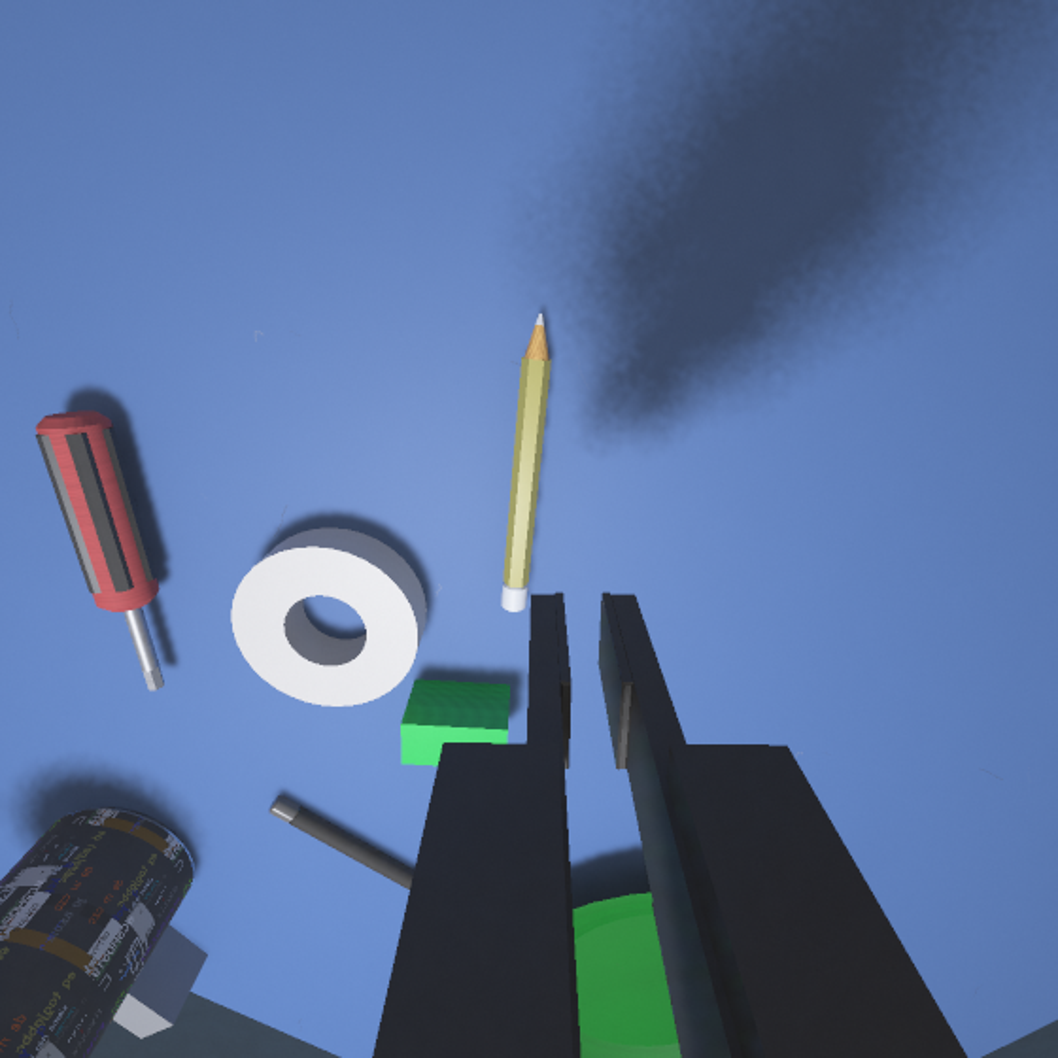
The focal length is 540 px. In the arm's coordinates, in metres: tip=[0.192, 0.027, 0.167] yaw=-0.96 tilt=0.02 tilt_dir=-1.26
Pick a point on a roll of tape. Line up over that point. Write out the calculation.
Roll of tape: at (312, 650)
Going straight down, the gripper lands at: (561, 504)
Error right in the image ≈ -0.102 m
Error up in the image ≈ -0.058 m
Image right, in the arm's axes = (cos(yaw), sin(yaw)) = (cos(-0.96), sin(-0.96)) = (0.574, -0.819)
Image up, in the arm's axes = (-sin(yaw), cos(yaw)) = (0.819, 0.574)
Move = error right × image right + error up × image up = -0.102 × (0.574, -0.819) + (-0.058) × (0.819, 0.574) = (-0.106, 0.050) m
Target = tip + move = (0.192, 0.027) + (-0.106, 0.050) = (0.086, 0.077) m
Distance to move = √((-0.106)² + 0.050²) = 0.117 m
Lined up already (within 0.02 m)? 0.117 ≥ 0.02, so no
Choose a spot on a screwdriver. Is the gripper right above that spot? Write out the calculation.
Screwdriver: at (102, 522)
Going straight down, the gripper lands at: (561, 504)
Error right in the image ≈ -0.163 m
Error up in the image ≈ 0.002 m
Image right, in the arm's axes = (cos(yaw), sin(yaw)) = (cos(-0.96), sin(-0.96)) = (0.574, -0.819)
Image up, in the arm's axes = (-sin(yaw), cos(yaw)) = (0.819, 0.574)
Move = error right × image right + error up × image up = -0.163 × (0.574, -0.819) + 0.002 × (0.819, 0.574) = (-0.092, 0.135) m
Target = tip + move = (0.192, 0.027) + (-0.092, 0.135) = (0.100, 0.162) m
Distance to move = √((-0.092)² + 0.135²) = 0.163 m
Lined up (within 0.02 m)? 0.163 ≥ 0.02, so no
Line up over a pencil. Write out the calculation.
Pencil: at (526, 469)
Going straight down, the gripper lands at: (561, 504)
Error right in the image ≈ -0.014 m
Error up in the image ≈ 0.017 m
Image right, in the arm's axes = (cos(yaw), sin(yaw)) = (cos(-0.96), sin(-0.96)) = (0.574, -0.819)
Image up, in the arm's axes = (-sin(yaw), cos(yaw)) = (0.819, 0.574)
Move = error right × image right + error up × image up = -0.014 × (0.574, -0.819) + 0.017 × (0.819, 0.574) = (0.006, 0.021) m
Target = tip + move = (0.192, 0.027) + (0.006, 0.021) = (0.198, 0.048) m
Distance to move = √(0.006² + 0.021²) = 0.022 m
Lined up already (within 0.02 m)? 0.022 ≥ 0.02, so no
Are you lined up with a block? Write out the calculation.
Block: at (452, 716)
Going straight down, the gripper lands at: (561, 504)
Error right in the image ≈ -0.045 m
Error up in the image ≈ -0.083 m
Image right, in the arm's axes = (cos(yaw), sin(yaw)) = (cos(-0.96), sin(-0.96)) = (0.574, -0.819)
Image up, in the arm's axes = (-sin(yaw), cos(yaw)) = (0.819, 0.574)
Move = error right × image right + error up × image up = -0.045 × (0.574, -0.819) + (-0.083) × (0.819, 0.574) = (-0.094, -0.011) m
Target = tip + move = (0.192, 0.027) + (-0.094, -0.011) = (0.098, 0.016) m
Distance to move = √((-0.094)² + (-0.011)²) = 0.095 m
Lined up (within 0.02 m)? 0.095 ≥ 0.02, so no
